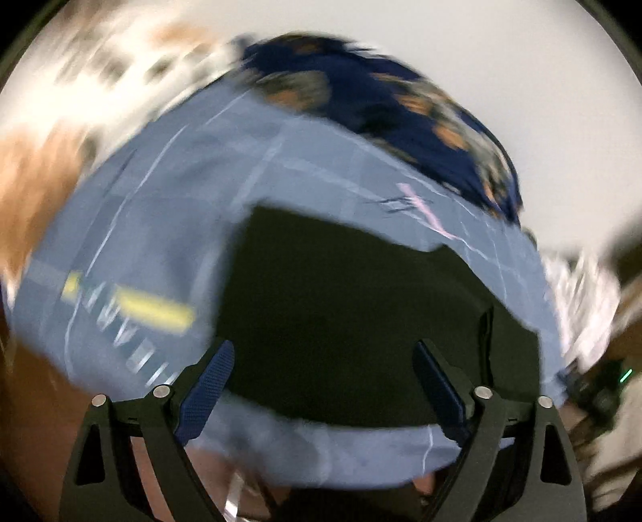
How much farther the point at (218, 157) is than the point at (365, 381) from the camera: 69 millimetres.
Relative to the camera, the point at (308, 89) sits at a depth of 351 millimetres.
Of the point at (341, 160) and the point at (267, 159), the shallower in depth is the point at (267, 159).
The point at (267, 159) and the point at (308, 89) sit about 189 millimetres from each other.
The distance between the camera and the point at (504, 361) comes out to 294 millimetres.
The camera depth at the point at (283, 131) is 335 millimetres.
